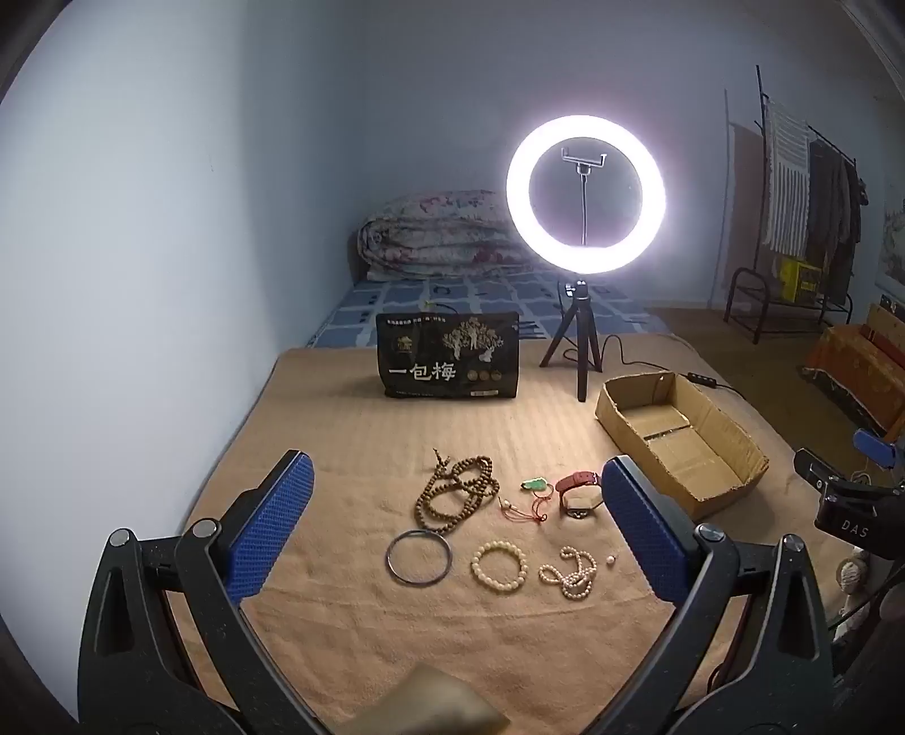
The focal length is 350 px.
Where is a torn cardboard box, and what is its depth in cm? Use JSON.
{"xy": [696, 455], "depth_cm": 41.7}
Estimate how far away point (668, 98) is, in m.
1.26
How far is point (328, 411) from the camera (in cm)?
56.1
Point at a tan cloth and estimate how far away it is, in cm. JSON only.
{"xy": [344, 631], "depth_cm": 24.4}
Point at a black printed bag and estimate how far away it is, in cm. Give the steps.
Location: (429, 353)
Edge pixels: (378, 354), (518, 354)
Span in the image = 518 − 378 = 140 px
True span ≈ 23.2 cm
Depth = focal length × true span / span in the image = 350 × 23.2 / 140 = 58.0 cm
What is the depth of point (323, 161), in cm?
90.5
